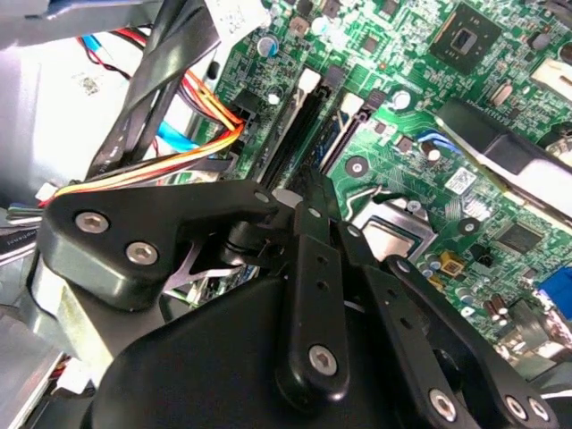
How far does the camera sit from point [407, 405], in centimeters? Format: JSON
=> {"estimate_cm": 6.7}
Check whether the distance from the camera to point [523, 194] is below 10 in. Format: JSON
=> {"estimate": true}
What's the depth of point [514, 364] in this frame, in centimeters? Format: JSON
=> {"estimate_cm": 24.4}
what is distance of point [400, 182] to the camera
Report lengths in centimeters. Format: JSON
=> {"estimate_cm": 18.6}
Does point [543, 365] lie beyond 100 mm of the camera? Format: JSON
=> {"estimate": true}
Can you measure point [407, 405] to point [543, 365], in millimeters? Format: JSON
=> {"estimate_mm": 216}
